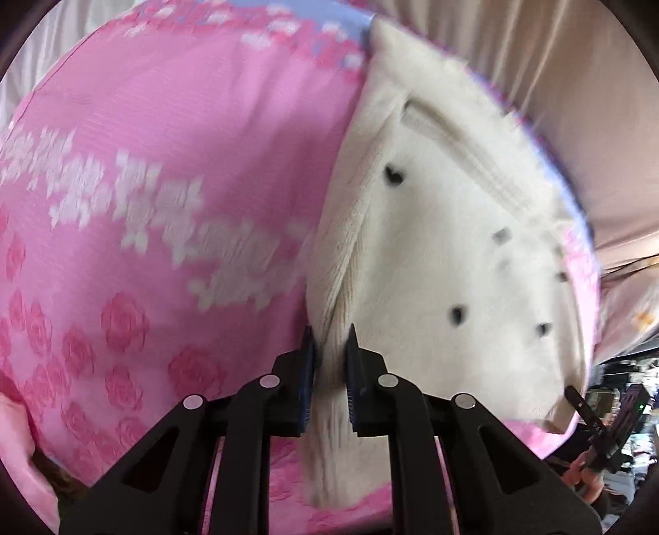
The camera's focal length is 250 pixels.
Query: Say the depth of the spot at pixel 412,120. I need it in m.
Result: Roughly 0.206 m
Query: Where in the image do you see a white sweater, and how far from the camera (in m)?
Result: 433,247, 0.190 m
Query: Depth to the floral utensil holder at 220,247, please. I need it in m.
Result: I'd need a view that shows the floral utensil holder, and this one doesn't.
